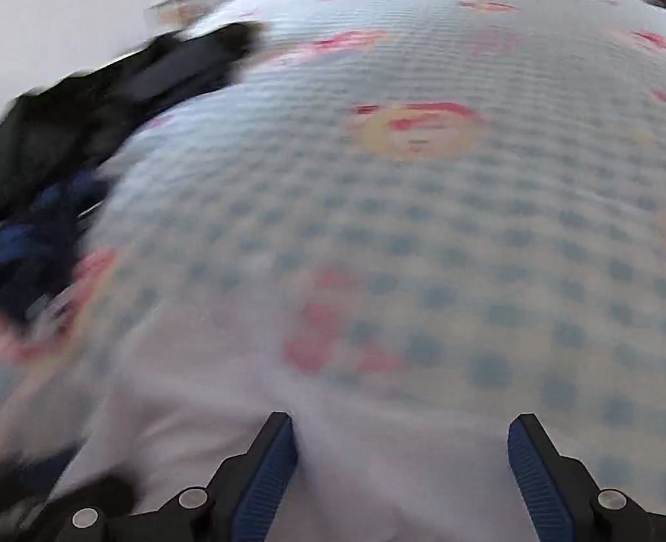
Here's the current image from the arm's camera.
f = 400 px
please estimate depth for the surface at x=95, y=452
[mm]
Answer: 164mm.
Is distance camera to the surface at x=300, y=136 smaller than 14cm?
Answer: Nope.
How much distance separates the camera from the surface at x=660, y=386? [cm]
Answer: 12.6cm.
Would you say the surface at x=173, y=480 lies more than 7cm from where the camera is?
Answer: Yep.
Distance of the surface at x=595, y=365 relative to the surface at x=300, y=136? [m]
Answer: 0.304m.
